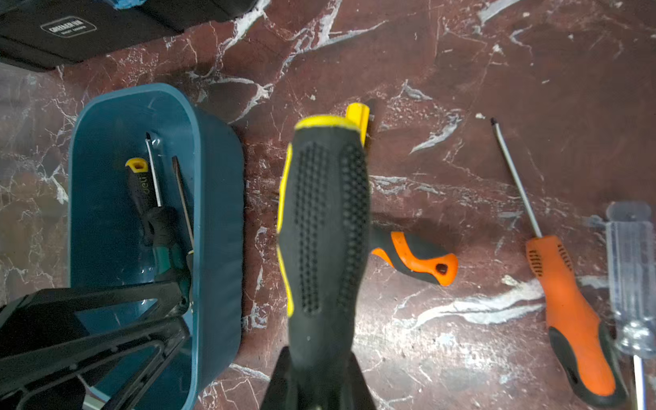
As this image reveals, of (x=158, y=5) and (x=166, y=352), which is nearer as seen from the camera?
(x=166, y=352)

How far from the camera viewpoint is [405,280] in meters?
0.197

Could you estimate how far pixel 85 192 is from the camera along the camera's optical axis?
0.833 feet

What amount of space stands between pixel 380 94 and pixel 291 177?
16.2 cm

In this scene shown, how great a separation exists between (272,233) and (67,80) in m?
0.379

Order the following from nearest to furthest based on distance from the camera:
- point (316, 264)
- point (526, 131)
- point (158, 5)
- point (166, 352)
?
1. point (316, 264)
2. point (166, 352)
3. point (526, 131)
4. point (158, 5)

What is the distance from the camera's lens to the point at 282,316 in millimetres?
235

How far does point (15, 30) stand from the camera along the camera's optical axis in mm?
270

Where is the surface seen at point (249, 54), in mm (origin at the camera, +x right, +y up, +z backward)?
(-72, 128, -249)

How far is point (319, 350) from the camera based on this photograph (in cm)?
6.8

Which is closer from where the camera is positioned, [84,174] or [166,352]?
[166,352]

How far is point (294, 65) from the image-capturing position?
0.232m

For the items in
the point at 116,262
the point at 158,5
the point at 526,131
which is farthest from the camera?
the point at 116,262

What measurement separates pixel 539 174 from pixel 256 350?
9.99 inches

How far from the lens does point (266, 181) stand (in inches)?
9.52

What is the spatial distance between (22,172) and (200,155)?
1.499ft

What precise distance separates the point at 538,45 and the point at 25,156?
0.648m

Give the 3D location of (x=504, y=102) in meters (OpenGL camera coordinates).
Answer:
(0.112, 0.061, -0.175)

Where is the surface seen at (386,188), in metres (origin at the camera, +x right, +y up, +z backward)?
(0.043, 0.012, -0.203)

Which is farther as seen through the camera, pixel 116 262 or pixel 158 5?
pixel 116 262

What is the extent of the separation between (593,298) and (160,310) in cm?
27.4

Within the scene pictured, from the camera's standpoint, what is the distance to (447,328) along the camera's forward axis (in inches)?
7.34

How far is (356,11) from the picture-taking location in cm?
21.2
